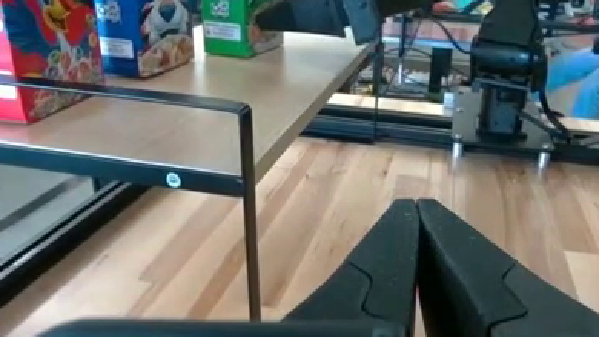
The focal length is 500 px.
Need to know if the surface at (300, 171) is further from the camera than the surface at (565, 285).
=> Yes
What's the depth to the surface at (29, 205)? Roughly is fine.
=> 2244 mm
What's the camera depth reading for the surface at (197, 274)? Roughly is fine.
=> 414 mm
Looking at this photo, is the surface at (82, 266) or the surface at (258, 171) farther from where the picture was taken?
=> The surface at (82, 266)
